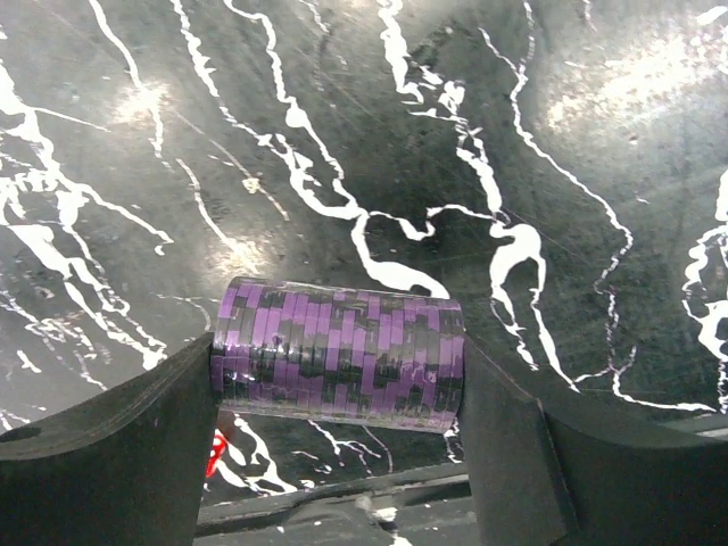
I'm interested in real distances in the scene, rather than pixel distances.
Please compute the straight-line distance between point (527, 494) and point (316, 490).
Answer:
20.7 centimeters
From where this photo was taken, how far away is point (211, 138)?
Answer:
18.2 centimeters
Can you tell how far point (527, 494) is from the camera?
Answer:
9.2 centimeters
